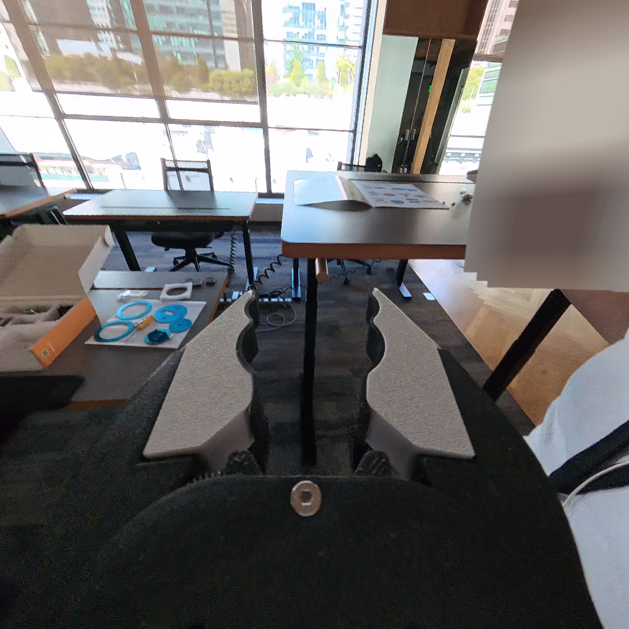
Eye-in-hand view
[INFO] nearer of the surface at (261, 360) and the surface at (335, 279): surface at (261, 360)
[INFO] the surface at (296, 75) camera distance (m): 3.1
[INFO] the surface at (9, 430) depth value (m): 1.4
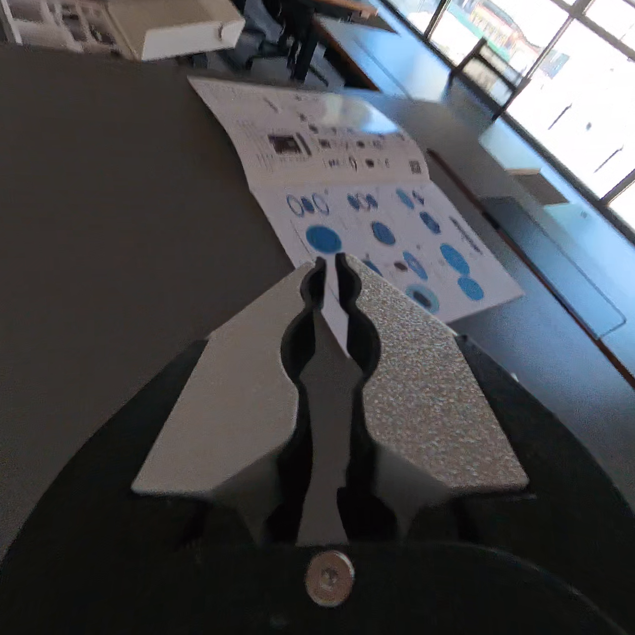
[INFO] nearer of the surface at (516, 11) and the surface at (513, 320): surface at (513, 320)
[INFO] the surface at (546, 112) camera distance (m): 3.3
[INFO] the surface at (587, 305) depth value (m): 0.5
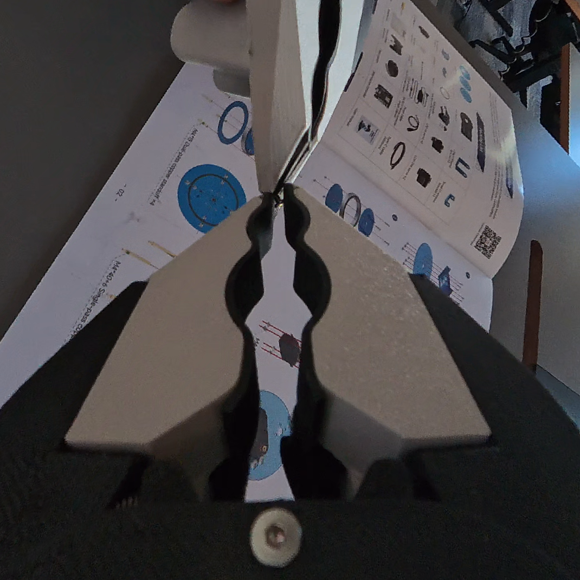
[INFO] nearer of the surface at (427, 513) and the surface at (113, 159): surface at (427, 513)
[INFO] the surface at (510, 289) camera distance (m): 0.4
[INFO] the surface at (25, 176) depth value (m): 0.2
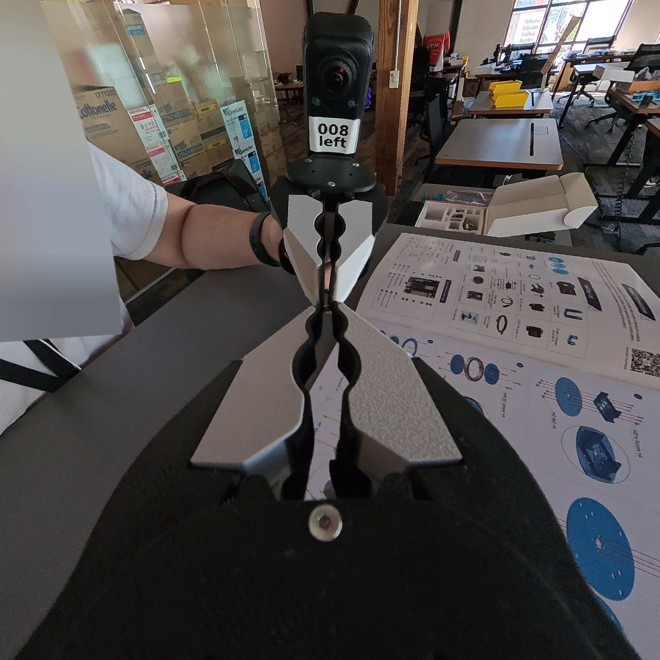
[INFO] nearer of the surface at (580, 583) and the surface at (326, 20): surface at (580, 583)
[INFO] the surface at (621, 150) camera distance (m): 3.3
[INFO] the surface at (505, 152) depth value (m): 1.9
